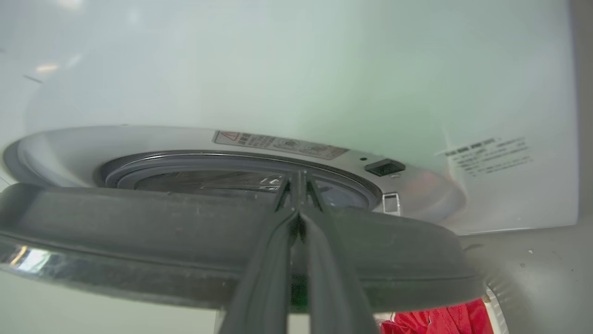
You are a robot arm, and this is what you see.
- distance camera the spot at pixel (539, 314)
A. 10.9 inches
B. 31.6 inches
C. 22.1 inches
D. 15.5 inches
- D
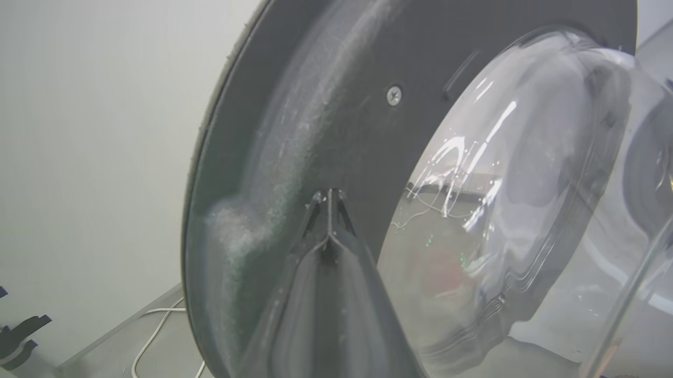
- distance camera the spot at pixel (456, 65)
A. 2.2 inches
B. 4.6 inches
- B
